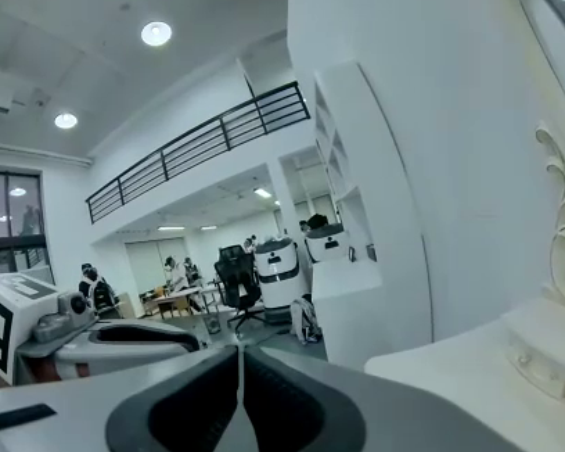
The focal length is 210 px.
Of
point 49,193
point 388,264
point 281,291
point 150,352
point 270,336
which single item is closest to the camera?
point 150,352

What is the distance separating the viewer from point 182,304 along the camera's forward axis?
12.160 ft

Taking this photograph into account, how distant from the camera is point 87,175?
439.8 centimetres

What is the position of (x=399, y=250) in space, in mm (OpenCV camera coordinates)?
(564, 107, 969)

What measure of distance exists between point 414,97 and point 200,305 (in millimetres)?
4091

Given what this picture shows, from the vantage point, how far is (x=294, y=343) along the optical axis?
198.8 cm

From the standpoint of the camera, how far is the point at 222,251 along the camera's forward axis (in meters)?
2.584

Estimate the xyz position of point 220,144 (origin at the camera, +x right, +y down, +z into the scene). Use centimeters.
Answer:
(-109.8, -152.5, 365.8)

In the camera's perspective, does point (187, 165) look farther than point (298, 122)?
Yes

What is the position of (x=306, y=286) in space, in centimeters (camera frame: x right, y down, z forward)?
(32.1, 76.1, 262.1)

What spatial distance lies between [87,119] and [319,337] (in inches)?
249.90

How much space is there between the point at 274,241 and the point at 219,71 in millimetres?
3770

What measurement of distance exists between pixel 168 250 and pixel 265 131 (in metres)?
4.270

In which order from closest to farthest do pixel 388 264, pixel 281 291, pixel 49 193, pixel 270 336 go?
pixel 388 264 < pixel 270 336 < pixel 281 291 < pixel 49 193

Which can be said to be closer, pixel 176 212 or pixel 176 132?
pixel 176 132

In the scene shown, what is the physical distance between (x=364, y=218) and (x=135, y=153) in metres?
4.959

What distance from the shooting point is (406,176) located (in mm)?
957

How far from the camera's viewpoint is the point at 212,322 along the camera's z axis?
2.852 meters

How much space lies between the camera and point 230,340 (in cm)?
232.3

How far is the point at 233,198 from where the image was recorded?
4.585 metres

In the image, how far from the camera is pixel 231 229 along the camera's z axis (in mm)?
5266

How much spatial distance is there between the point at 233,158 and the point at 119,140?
3.379 m

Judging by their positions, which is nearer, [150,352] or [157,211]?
[150,352]
